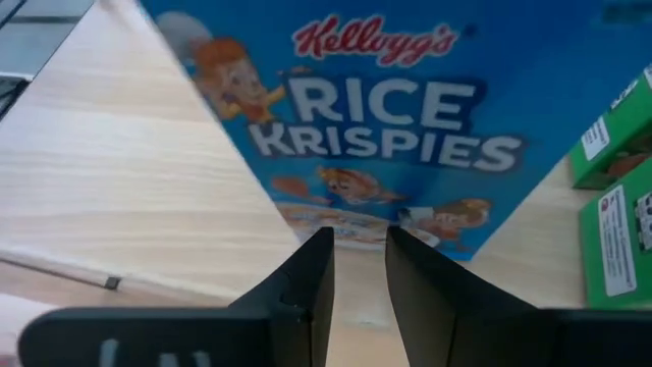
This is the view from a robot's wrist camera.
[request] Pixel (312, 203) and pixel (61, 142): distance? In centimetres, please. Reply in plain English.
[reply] Pixel (312, 203) and pixel (61, 142) are 18.5 centimetres apart.
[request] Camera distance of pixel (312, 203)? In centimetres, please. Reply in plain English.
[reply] From the viewpoint of this photo, pixel (312, 203) is 10.0 centimetres away.
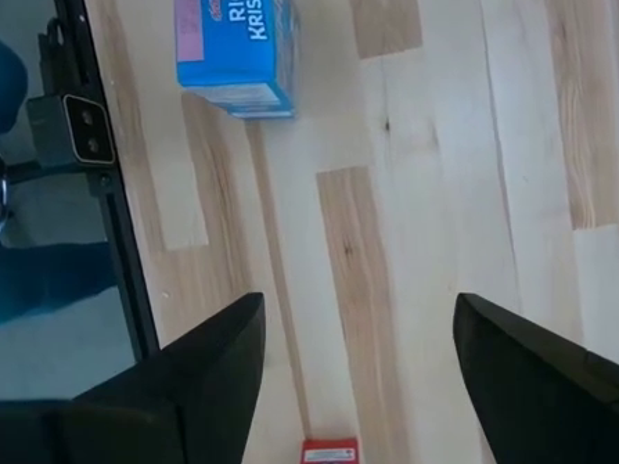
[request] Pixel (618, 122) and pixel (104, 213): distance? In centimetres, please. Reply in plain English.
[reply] Pixel (618, 122) and pixel (104, 213) are 37.8 centimetres apart.
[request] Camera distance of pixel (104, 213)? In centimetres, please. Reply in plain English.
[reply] From the viewpoint of this photo, pixel (104, 213) is 33.7 centimetres away.
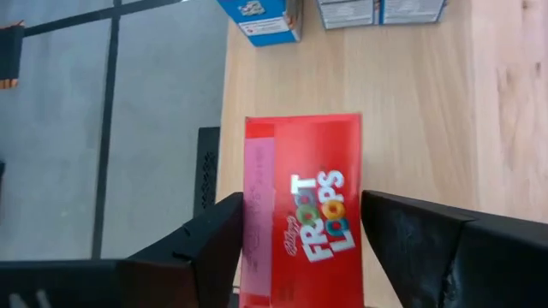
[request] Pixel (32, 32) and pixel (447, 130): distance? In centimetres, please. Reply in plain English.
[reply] Pixel (32, 32) and pixel (447, 130) are 270.9 centimetres apart.
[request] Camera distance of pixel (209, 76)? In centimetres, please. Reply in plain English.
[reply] From the viewpoint of this photo, pixel (209, 76) is 142.7 centimetres away.
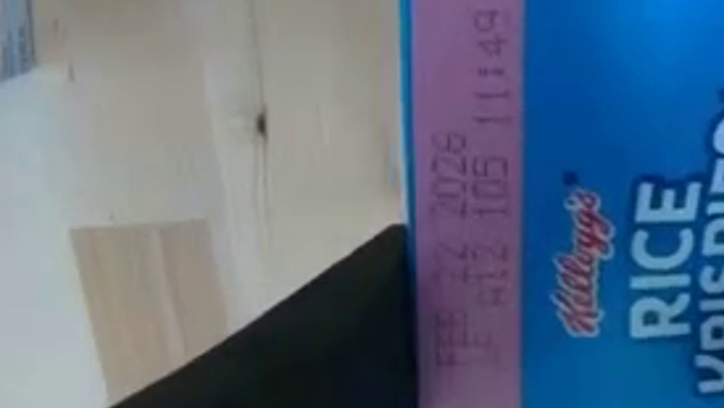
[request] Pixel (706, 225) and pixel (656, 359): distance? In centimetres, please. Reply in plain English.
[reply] Pixel (706, 225) and pixel (656, 359) are 1.7 centimetres apart.
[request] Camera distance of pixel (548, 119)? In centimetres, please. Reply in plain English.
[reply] From the viewpoint of this photo, pixel (548, 119) is 8.5 centimetres away.
